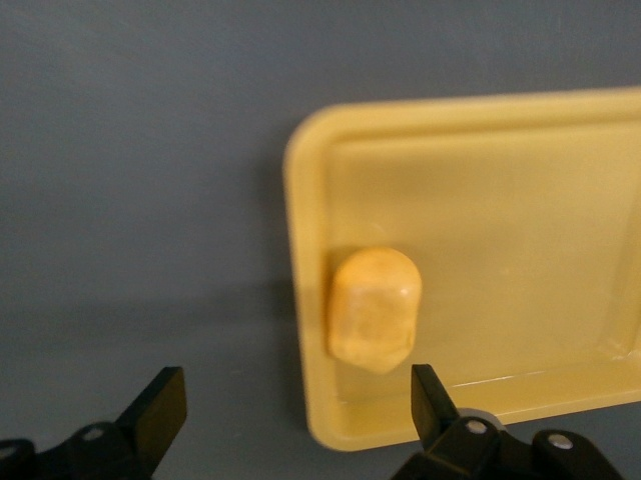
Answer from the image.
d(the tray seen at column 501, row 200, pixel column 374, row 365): 149 millimeters.
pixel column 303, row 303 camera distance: 260 millimeters.
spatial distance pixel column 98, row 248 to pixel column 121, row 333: 65 millimeters.
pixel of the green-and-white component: Not in view.
